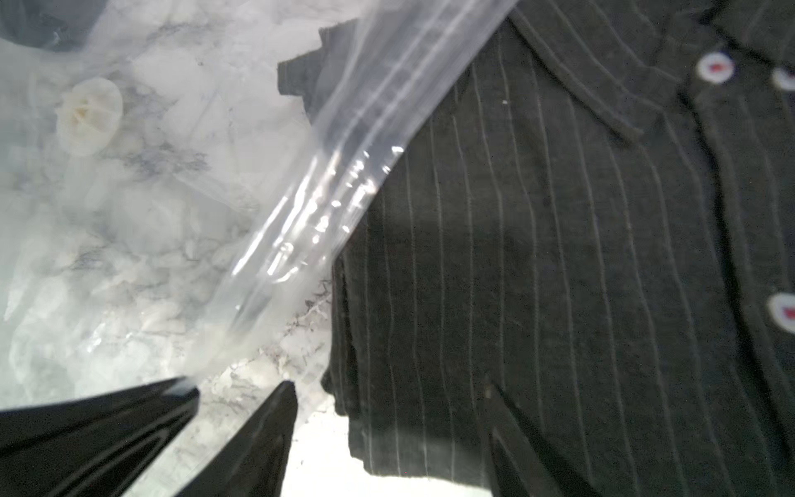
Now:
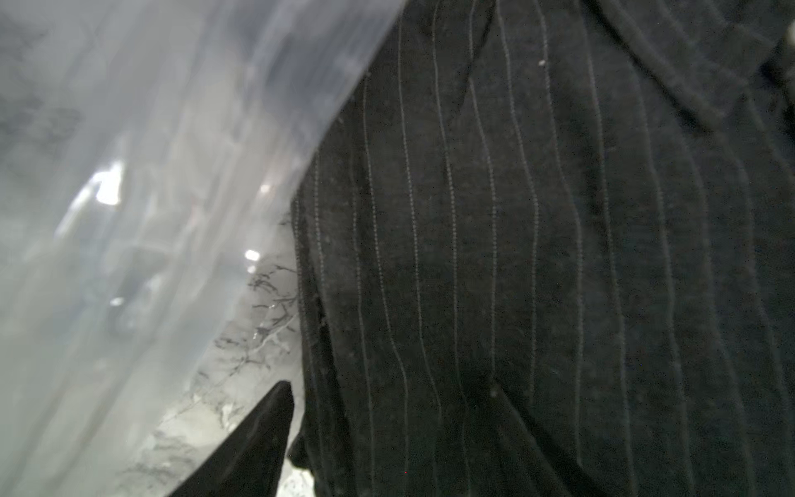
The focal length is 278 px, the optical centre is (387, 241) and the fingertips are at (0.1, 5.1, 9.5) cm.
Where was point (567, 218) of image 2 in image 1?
[524, 208]
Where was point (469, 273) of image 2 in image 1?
[453, 248]
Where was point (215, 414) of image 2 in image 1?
[274, 364]
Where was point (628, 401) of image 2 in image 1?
[574, 348]
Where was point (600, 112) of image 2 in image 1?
[545, 134]
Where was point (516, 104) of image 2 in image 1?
[486, 131]
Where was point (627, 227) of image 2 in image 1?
[568, 215]
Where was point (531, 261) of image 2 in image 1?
[498, 239]
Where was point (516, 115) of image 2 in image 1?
[486, 138]
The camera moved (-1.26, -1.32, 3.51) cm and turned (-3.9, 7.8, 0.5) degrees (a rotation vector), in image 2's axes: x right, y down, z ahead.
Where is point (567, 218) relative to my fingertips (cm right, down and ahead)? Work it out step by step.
In image 1: (524, 208)
Lens distortion: small
With the camera's turn undone = (524, 208) rotated by (3.9, -7.8, -0.5) degrees = (480, 190)
Shift in x = 480 − 567 = -87 px
Pixels from centre = 480 − 387 = 93 px
Depth = (focal length × move right − pixels from centre × move ahead) ÷ shift = (278 × (-1.26) − 93 × 3.51) ÷ (-87) = (-350.28 − 326.43) ÷ (-87) = -676.71 ÷ (-87) = 7.8 cm
Right of the camera = (x − centre x) × depth ÷ focal length = (567 − 387) × 7.8 ÷ 278 = 5.1 cm
Down from the camera = (y − centre y) × depth ÷ focal length = (218 − 241) × 7.8 ÷ 278 = -0.6 cm
From the fingertips = (right, down, depth) − fingertips = (5.1, -0.6, 7.8) − (0.1, 5.1, 9.5) = (5.0, -5.7, -1.7) cm
Between the fingers? no
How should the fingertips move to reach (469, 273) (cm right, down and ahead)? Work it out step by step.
In image 1: (453, 248)
Lens distortion: small
With the camera's turn undone = (453, 248) rotated by (3.9, -7.8, -0.5) degrees = (414, 229)
Shift in x = 414 − 469 = -55 px
Pixels from centre = 414 − 387 = 27 px
Depth = (focal length × move right − pixels from centre × move ahead) ÷ shift = (278 × (-1.26) − 27 × 3.51) ÷ (-55) = (-350.28 − 94.77) ÷ (-55) = -445.05 ÷ (-55) = 8.1 cm
Right of the camera = (x − centre x) × depth ÷ focal length = (469 − 387) × 8.1 ÷ 278 = 2.4 cm
Down from the camera = (y − centre y) × depth ÷ focal length = (273 − 241) × 8.1 ÷ 278 = 0.9 cm
From the fingertips = (right, down, depth) − fingertips = (2.4, 0.9, 8.1) − (0.1, 5.1, 9.5) = (2.3, -4.2, -1.4) cm
Between the fingers? no
